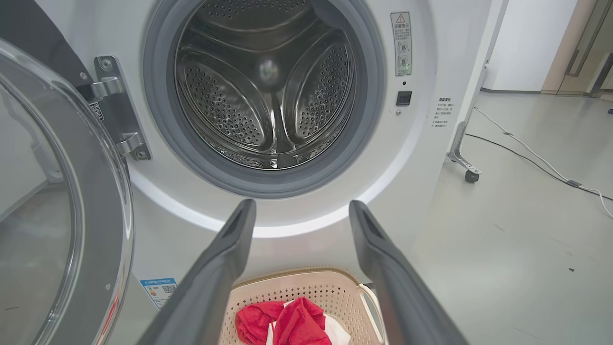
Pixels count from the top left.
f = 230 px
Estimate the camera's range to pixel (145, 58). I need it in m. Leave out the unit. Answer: 0.271
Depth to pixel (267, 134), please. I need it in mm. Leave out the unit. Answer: 715
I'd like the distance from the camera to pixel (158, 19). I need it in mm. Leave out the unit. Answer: 255
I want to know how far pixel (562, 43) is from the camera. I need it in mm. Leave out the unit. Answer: 2420
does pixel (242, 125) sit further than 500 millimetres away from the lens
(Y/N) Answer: Y
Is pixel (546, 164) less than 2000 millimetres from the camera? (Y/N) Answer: Y
